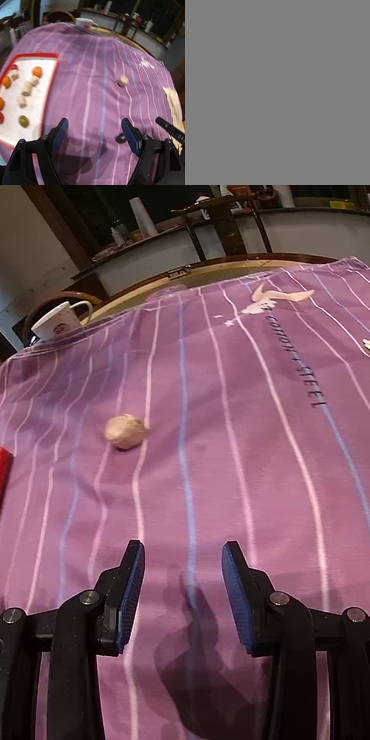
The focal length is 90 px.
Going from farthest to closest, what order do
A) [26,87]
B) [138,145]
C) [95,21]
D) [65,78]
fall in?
1. [95,21]
2. [65,78]
3. [26,87]
4. [138,145]

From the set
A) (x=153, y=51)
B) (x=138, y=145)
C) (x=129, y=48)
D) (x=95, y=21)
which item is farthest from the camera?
(x=153, y=51)

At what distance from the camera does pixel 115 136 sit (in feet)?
0.613

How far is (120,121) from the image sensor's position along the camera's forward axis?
0.695 ft

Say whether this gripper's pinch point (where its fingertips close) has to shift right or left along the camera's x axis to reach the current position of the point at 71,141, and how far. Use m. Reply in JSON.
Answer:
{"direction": "left", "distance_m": 0.050}

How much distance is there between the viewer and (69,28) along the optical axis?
1.218ft

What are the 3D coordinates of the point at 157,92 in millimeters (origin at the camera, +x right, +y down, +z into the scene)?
(297, -3, 317)

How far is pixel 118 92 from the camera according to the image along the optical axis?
0.868ft

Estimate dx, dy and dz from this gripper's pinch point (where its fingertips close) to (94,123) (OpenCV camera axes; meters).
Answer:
(0.002, 0.034, 0.068)

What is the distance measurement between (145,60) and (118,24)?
1147 mm

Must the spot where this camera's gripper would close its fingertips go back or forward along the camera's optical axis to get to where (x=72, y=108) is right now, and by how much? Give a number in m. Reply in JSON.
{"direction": "forward", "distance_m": 0.075}

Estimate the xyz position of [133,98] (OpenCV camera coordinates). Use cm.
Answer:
(13.7, 1.8, 26.6)

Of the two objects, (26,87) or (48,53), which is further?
(48,53)

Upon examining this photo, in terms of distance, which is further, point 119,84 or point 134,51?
point 134,51

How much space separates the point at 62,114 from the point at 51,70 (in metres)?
0.146

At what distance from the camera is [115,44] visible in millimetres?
440

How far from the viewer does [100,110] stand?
219mm

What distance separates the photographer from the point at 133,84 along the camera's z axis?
0.303 m

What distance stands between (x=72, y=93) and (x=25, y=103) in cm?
13.0

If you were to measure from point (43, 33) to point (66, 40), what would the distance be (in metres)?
0.140

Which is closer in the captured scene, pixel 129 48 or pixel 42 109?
pixel 42 109

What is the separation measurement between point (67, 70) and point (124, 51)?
1.158ft

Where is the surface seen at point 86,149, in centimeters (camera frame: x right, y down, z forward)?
(-1.4, 12.4, 15.9)

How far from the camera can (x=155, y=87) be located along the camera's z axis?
33.0 cm

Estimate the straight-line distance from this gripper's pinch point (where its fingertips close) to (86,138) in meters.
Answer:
0.078

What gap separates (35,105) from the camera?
18.4 cm

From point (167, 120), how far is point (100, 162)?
1.057ft
